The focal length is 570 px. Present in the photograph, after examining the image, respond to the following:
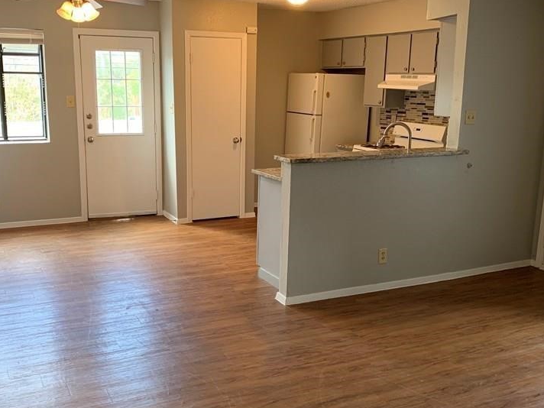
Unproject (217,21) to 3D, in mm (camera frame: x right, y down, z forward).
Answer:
(-587, -1944, 6113)

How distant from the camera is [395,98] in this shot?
6.37 m

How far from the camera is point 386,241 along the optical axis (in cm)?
446

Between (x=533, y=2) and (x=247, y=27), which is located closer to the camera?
(x=533, y=2)

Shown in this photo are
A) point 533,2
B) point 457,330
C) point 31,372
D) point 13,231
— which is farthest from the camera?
point 13,231

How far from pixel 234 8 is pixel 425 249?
3326 millimetres

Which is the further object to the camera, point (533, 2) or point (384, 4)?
point (384, 4)

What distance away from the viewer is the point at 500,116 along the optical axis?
15.6ft

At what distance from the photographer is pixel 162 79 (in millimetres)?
6382

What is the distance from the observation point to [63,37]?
19.3ft

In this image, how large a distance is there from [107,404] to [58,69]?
4.19 m

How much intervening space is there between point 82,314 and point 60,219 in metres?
2.65

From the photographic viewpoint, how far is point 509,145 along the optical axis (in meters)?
4.85

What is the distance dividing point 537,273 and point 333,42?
3.67 m

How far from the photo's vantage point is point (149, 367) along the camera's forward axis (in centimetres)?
316

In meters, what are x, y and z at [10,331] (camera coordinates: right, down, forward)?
(-1.66, 0.81, 3.52)

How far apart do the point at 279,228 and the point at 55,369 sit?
6.46 ft

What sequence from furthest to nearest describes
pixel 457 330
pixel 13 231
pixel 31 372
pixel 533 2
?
pixel 13 231, pixel 533 2, pixel 457 330, pixel 31 372

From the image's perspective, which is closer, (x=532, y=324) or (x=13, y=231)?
(x=532, y=324)

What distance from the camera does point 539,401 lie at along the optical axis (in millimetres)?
2961

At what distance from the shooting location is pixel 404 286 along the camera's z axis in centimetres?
462

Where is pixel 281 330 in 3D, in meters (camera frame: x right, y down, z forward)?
(0.06, 0.82, 3.70)

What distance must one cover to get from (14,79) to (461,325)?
4826 millimetres
